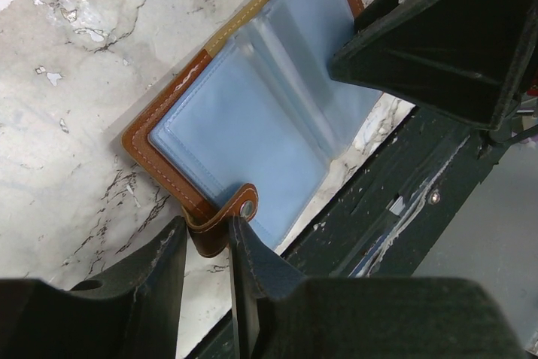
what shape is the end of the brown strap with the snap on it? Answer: rounded
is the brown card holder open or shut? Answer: open
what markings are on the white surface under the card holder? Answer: It has dark, irregular vein-like lines and patches, like marble.
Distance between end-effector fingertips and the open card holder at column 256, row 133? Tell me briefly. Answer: About 0.050m straight-line.
